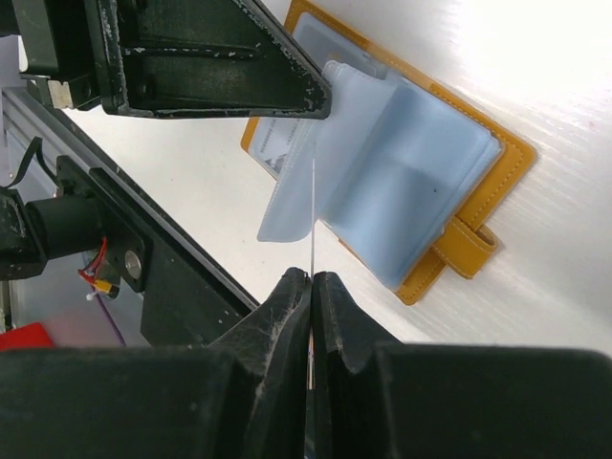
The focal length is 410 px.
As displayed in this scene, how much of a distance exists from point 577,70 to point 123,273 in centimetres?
43.4

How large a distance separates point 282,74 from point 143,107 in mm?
55

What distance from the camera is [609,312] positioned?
17.2 cm

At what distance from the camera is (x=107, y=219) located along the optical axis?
17.32 inches

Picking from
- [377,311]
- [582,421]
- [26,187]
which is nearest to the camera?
[582,421]

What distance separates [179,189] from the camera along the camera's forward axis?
35.9cm

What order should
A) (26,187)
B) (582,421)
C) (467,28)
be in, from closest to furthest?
(582,421) → (467,28) → (26,187)

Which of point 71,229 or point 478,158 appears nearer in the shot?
point 478,158

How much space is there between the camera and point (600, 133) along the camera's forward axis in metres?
0.160

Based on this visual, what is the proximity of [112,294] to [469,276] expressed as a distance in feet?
1.416

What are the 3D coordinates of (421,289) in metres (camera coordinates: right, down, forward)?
(0.063, 0.033, 0.224)

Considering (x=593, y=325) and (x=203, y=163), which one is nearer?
(x=593, y=325)

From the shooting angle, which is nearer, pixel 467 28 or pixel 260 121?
pixel 467 28

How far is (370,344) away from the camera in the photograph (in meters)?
0.080

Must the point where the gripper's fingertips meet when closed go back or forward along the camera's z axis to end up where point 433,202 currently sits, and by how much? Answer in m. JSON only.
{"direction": "forward", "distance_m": 0.052}

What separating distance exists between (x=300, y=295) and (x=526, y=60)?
142 millimetres

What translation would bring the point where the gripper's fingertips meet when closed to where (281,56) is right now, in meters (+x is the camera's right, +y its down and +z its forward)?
(-0.012, -0.084, 0.010)

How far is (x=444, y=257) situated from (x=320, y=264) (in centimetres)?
8.8

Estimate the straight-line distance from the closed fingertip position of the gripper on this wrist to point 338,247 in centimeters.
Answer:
11.2

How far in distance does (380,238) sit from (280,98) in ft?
0.322

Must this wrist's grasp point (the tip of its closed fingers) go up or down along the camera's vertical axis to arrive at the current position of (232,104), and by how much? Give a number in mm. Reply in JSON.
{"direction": "up", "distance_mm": 68}

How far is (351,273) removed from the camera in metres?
0.258

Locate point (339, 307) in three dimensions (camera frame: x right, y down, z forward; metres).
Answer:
(0.009, 0.019, 0.103)

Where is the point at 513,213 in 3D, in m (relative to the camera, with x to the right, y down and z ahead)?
(0.097, -0.007, 0.188)

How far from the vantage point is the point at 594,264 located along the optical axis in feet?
0.563

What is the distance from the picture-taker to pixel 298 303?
0.109 m

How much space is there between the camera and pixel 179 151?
34.9cm
